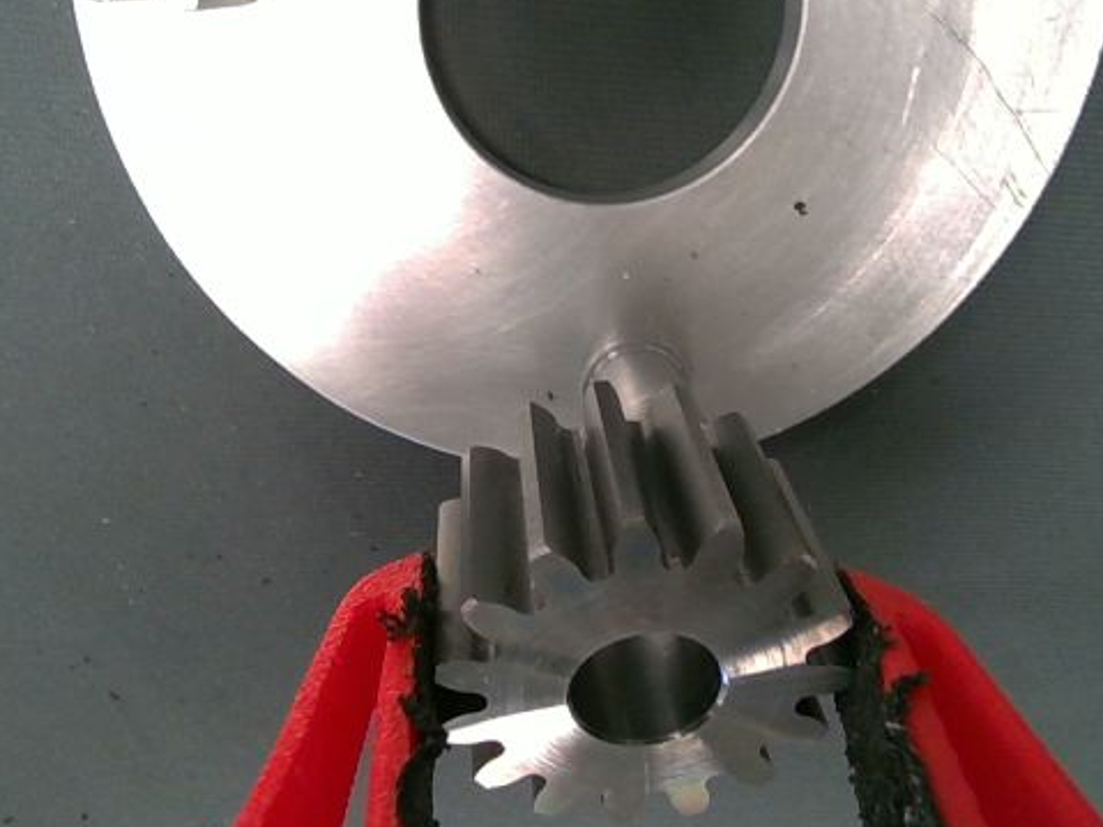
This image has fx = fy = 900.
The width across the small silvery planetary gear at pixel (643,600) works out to 3.8 cm.
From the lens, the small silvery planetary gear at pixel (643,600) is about 8.0 cm away.
